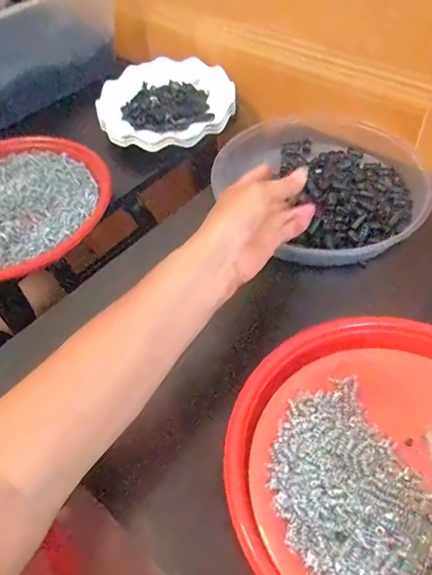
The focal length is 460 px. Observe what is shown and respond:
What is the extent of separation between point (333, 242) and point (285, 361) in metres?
0.152

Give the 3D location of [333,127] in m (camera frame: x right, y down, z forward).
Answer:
(0.152, -0.209, 0.600)

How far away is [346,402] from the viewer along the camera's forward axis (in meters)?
0.359

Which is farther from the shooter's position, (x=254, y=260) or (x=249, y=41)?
(x=249, y=41)

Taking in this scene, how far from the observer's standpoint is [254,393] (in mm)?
361

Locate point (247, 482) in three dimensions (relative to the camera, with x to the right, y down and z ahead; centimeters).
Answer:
(2.1, 13.4, 31.7)

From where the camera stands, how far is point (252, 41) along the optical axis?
787 mm

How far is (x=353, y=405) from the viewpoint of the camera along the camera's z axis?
35.9 centimetres

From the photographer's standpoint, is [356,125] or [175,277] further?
[356,125]

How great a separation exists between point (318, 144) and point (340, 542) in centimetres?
45.9

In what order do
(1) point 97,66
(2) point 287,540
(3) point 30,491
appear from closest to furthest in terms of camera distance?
(3) point 30,491 < (2) point 287,540 < (1) point 97,66

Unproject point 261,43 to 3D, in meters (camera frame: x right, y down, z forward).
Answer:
(0.077, -0.414, 0.785)

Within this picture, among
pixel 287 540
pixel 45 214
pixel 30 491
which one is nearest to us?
pixel 30 491

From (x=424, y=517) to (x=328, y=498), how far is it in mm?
61

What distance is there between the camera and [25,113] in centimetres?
72.8

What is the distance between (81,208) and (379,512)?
430 mm

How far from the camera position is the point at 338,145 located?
0.593 meters

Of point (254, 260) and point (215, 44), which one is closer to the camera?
point (254, 260)

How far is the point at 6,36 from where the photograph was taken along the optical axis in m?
0.630

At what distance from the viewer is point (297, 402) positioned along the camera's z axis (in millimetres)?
353

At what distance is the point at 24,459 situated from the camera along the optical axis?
26.7 centimetres

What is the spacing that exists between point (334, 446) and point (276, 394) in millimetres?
55

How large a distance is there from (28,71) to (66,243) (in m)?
0.346
